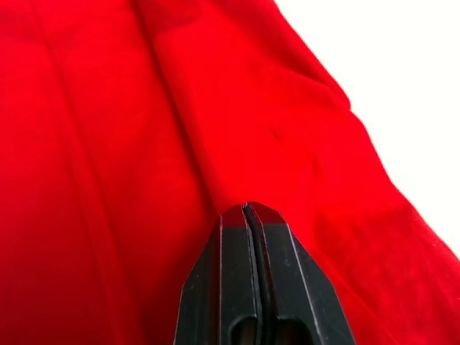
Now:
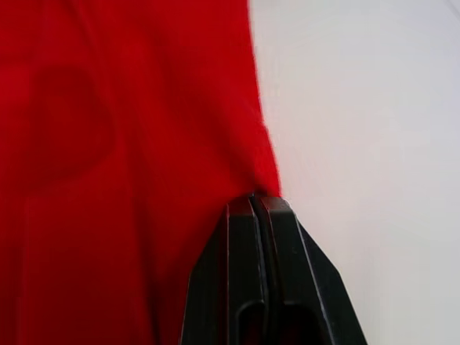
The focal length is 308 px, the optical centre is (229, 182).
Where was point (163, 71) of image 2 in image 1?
out of view
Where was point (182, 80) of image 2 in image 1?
out of view
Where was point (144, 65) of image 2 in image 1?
out of view
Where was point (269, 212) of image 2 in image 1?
on the gripper
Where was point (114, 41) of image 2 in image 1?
out of view
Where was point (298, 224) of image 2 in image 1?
on the gripper
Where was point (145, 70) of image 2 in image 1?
out of view
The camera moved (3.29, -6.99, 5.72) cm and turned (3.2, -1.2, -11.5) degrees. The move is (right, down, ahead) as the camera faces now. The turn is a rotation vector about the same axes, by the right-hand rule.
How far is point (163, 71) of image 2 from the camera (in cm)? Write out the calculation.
Match in image 1: out of view, so can't triangulate
Depth by eye ≈ 11.0 cm
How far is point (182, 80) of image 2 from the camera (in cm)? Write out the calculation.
Match in image 1: out of view, so can't triangulate
Depth by eye ≈ 10.7 cm
